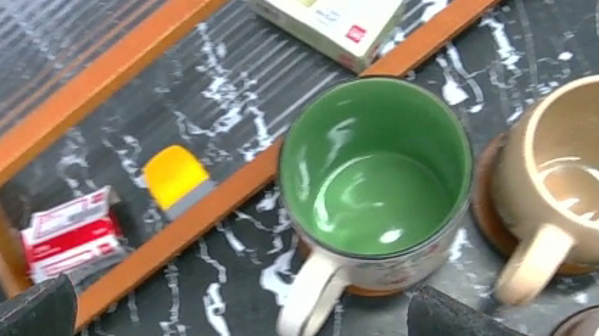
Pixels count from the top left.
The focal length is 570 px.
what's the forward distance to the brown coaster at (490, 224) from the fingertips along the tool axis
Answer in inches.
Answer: 6.3 inches.
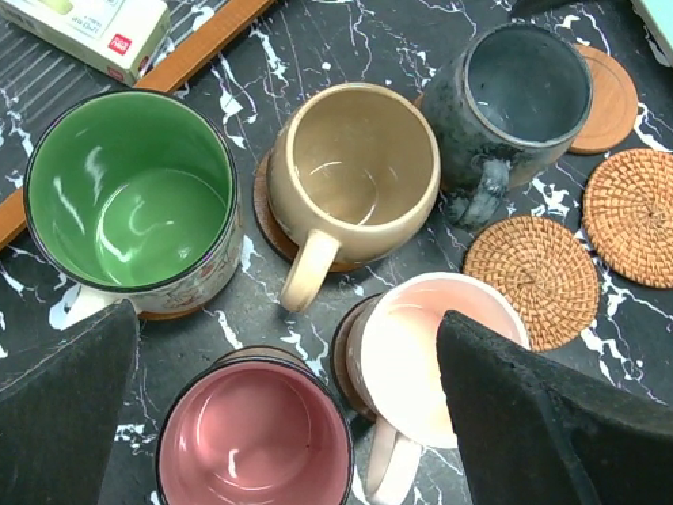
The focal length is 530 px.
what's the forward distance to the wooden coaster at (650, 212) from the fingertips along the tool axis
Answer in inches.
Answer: 7.7 inches.
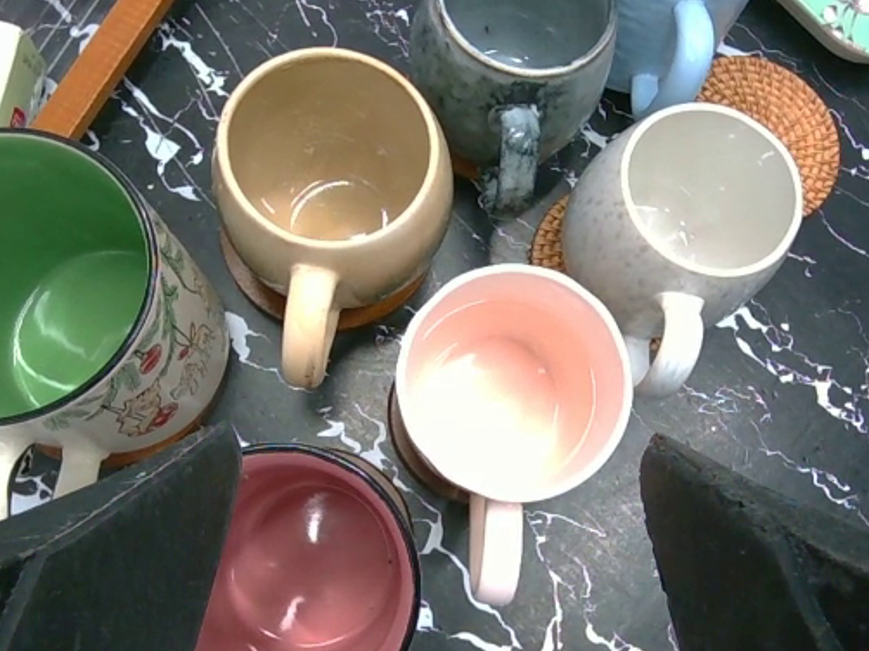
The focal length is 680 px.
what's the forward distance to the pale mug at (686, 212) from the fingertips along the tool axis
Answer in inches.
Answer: 7.5 inches.
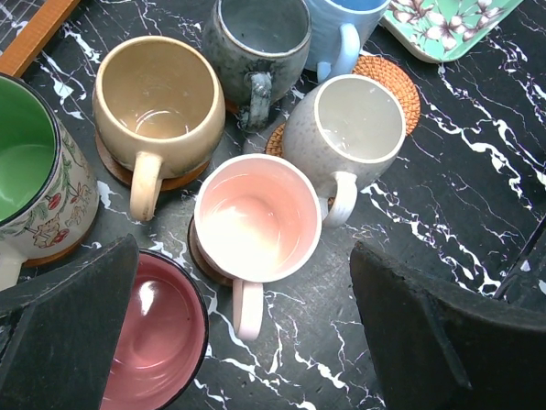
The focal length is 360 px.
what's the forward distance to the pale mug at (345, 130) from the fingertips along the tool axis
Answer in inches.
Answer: 7.4 inches.
